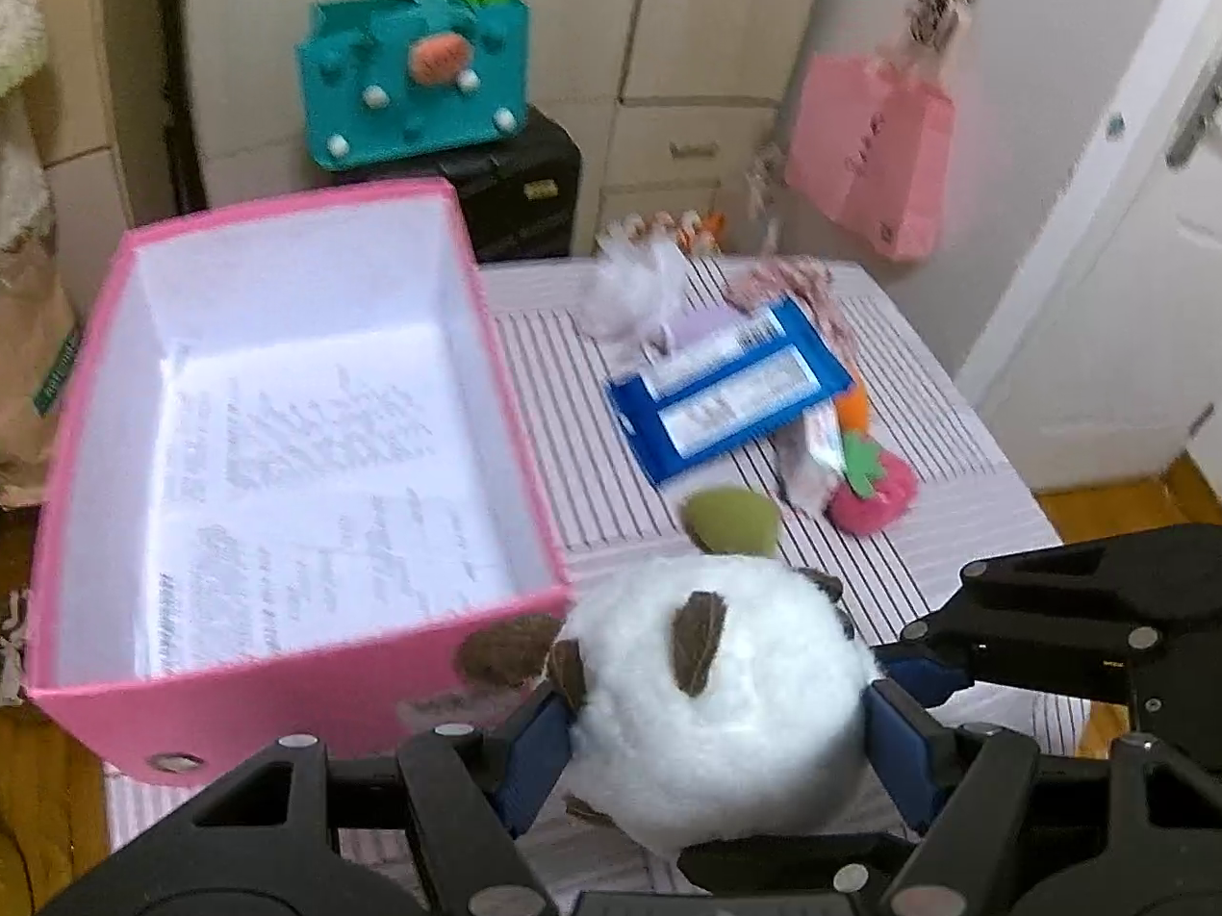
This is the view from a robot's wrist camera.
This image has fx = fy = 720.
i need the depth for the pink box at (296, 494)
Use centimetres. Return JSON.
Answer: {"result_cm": 33.9}
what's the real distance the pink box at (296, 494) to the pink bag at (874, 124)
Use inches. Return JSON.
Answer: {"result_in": 38.4}
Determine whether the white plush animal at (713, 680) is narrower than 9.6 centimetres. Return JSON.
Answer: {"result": true}
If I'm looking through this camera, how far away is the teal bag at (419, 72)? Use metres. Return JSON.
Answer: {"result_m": 0.681}
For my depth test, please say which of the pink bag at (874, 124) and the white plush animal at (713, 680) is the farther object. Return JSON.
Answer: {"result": "pink bag"}
